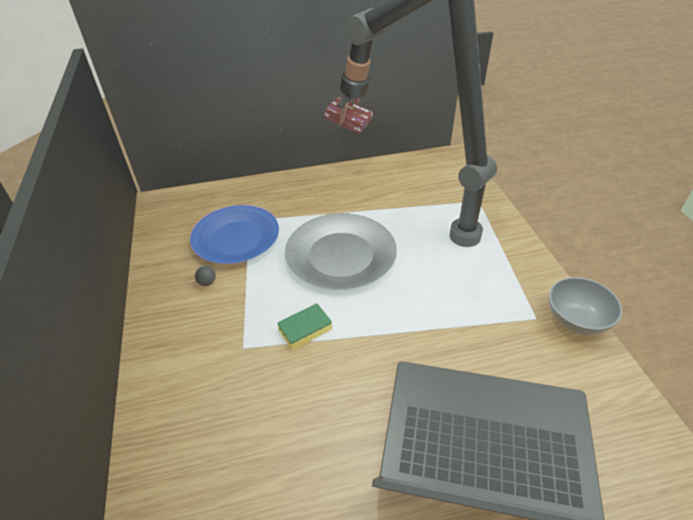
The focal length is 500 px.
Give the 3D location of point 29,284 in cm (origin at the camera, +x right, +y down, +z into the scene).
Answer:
(-39.7, 3.1, 62.6)

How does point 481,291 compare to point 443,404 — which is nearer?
point 443,404

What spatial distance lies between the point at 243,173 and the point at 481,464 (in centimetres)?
102.9

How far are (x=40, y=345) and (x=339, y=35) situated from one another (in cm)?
98.6

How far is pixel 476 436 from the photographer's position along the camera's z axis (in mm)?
788

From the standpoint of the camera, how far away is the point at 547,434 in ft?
2.582

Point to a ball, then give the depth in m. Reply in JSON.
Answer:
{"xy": [204, 276], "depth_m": 1.019}

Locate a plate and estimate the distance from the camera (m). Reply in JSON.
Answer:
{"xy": [235, 234], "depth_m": 1.155}

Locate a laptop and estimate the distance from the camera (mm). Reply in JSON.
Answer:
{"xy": [491, 445], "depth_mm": 776}

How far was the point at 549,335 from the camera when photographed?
940 mm

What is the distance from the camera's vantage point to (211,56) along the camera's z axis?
1.213 meters

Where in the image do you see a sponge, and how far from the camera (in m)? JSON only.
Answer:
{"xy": [305, 326], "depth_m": 0.932}

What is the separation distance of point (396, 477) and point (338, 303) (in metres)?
0.363

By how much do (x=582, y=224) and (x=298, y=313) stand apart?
6.614 ft

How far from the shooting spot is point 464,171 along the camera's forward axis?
996 mm

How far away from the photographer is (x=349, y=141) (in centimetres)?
146.7

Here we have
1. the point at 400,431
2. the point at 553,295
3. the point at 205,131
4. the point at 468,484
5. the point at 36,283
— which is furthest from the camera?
the point at 205,131

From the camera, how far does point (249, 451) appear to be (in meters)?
0.789

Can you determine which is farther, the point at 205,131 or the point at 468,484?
the point at 205,131

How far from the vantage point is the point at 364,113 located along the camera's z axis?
1.171m

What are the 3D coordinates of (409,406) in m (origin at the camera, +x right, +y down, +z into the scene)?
(0.104, 0.243, 0.826)
